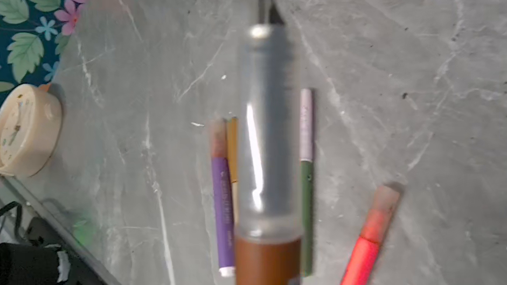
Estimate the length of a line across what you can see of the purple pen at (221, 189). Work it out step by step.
Real size ≈ 14.0 cm
Endpoints: (216, 119), (229, 276)
Size in pixels = √((229 − 216)² + (276 − 119)²) = 158 px
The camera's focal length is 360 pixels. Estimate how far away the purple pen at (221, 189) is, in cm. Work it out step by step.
Depth = focal length × real size ÷ size in pixels = 360 × 14.0 ÷ 158 = 31.9 cm
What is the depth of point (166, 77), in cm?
41.6
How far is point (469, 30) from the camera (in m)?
0.246
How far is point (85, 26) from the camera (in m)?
0.559
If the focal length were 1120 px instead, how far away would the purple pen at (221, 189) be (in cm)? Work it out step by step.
Depth = focal length × real size ÷ size in pixels = 1120 × 14.0 ÷ 158 = 99.2 cm
